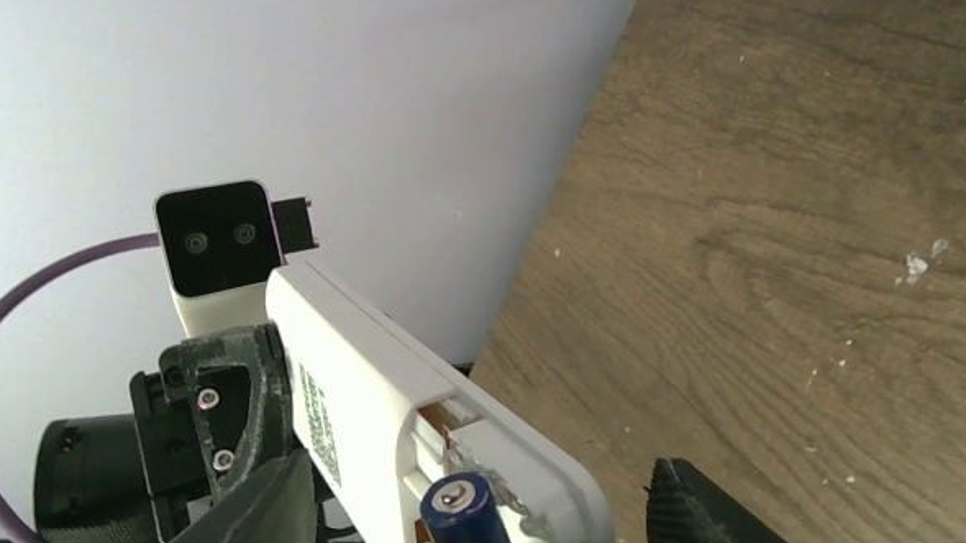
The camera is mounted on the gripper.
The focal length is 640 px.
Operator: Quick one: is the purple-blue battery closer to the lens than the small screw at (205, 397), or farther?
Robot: closer
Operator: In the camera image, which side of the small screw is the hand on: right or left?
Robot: right
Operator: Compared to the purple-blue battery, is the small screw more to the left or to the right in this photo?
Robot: left
